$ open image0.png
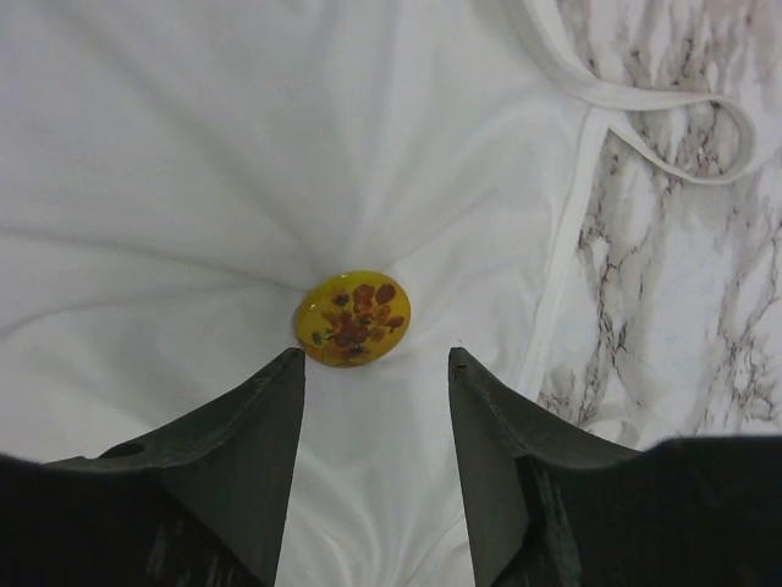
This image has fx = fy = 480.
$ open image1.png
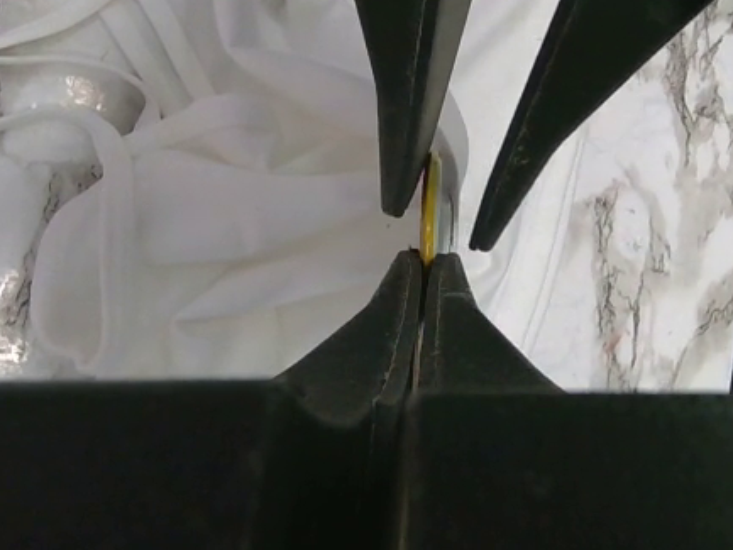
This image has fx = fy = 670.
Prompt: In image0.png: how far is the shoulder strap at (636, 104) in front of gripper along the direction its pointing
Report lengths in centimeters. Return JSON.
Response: {"result_cm": 11.1}

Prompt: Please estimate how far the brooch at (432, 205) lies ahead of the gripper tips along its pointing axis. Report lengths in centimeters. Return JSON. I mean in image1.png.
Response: {"result_cm": 0.9}

